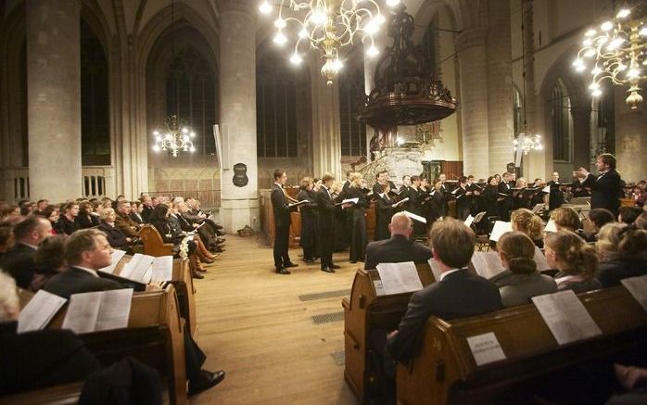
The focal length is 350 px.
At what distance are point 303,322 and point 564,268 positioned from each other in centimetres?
241

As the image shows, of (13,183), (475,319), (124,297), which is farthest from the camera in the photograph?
(13,183)

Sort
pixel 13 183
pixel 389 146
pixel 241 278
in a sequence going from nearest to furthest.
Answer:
pixel 241 278
pixel 389 146
pixel 13 183

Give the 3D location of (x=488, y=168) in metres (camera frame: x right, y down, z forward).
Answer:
(5.67, -1.18, 12.05)

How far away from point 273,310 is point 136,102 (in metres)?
14.2

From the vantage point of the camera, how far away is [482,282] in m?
1.68

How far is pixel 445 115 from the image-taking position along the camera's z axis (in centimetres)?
916

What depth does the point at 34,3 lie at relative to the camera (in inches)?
302

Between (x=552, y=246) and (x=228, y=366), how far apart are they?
8.08 feet

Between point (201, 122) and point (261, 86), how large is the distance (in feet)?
11.3

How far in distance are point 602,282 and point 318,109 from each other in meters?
14.9

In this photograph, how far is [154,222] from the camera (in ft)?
19.5

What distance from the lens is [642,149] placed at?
498 inches

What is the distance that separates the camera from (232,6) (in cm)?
1030

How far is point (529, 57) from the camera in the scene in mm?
16688

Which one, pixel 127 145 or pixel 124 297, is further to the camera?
pixel 127 145

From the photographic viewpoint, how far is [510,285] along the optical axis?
72.6 inches

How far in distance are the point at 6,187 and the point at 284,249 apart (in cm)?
1356

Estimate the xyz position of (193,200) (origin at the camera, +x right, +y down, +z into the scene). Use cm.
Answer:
(-346, -5, 929)

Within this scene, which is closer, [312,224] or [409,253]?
[409,253]

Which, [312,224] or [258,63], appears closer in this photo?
[312,224]

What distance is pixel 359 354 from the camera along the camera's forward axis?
7.60ft

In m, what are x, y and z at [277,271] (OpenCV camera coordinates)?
(-0.76, 1.14, 5.80)
